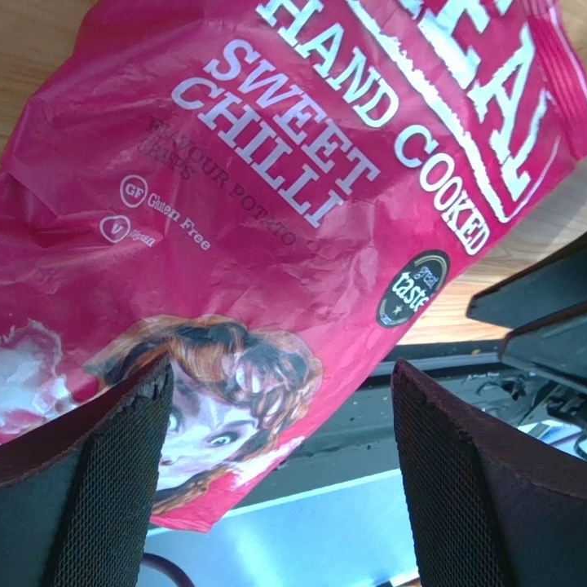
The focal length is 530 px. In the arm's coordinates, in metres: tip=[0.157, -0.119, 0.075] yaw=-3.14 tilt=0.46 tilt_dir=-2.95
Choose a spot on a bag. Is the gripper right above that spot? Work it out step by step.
Bag: at (281, 153)
Spot straight below the gripper: (263, 334)
Gap right in the picture: about 0.012 m
Gap up in the picture: about 0.050 m
Picture right, in the arm's axes = (cos(yaw), sin(yaw)) = (cos(-3.14), sin(-3.14)) = (-1.000, -0.002)
Picture up, in the arm's axes = (-sin(yaw), cos(yaw)) = (0.002, -1.000)
Move = gap right * picture right + gap up * picture up = 0.012 * (-1.000, -0.002) + 0.050 * (0.002, -1.000) = (-0.012, -0.050) m
New position = tip + move = (0.157, -0.119) + (-0.012, -0.050) = (0.145, -0.169) m
Length of the move = sqrt((-0.012)^2 + (-0.050)^2) = 0.051 m
Lined up (within 0.02 m)? 0.051 >= 0.02, so no
